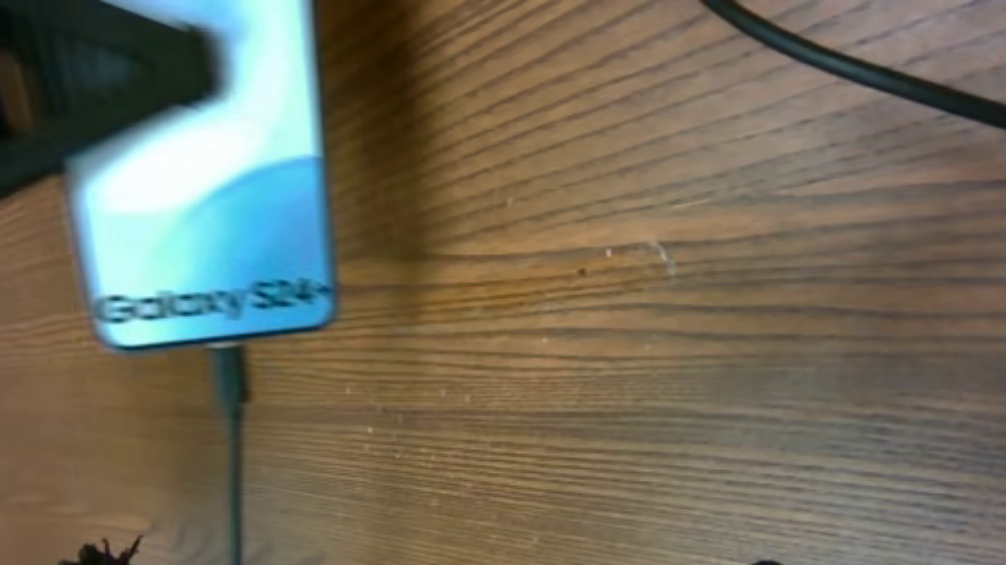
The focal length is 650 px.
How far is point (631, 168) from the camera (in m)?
0.224
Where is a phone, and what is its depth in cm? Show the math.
Location: (199, 195)
Edges: (68, 180), (323, 159)
Apparent span = √((323 − 68)² + (180 − 159)²) = 256 px
True span ≈ 7.4 cm
Distance = focal length × true span / apparent span = 650 × 7.4 / 256 = 18.8 cm
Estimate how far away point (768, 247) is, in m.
0.206
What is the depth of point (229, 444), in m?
0.398
